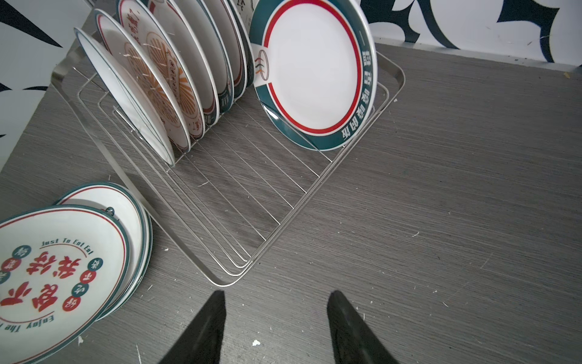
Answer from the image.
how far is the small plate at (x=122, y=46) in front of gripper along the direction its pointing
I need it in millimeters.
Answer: Around 240 millimeters
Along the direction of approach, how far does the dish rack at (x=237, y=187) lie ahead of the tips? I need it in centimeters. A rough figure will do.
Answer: Around 25 centimeters
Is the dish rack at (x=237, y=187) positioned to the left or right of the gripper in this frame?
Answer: Left
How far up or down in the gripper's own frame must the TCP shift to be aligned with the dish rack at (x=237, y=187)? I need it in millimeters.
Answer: 75 millimeters down
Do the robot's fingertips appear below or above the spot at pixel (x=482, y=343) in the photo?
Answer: Above
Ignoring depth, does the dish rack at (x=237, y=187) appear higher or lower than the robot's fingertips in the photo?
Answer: Higher
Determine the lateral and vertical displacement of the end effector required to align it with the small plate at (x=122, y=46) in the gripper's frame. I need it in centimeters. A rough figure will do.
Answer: 19 centimeters to the left, 12 centimeters up
